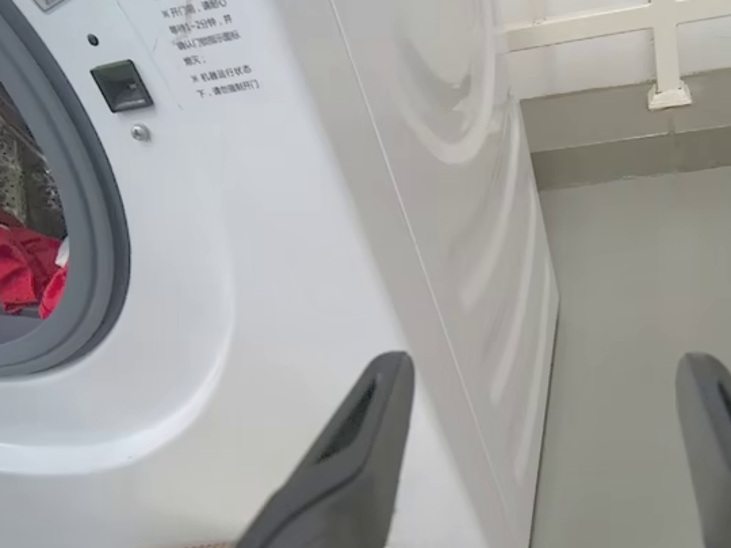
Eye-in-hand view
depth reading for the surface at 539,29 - 99 cm
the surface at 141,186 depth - 37 cm
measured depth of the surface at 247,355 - 40 cm
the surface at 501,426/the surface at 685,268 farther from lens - the surface at 685,268
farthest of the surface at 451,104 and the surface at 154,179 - the surface at 451,104
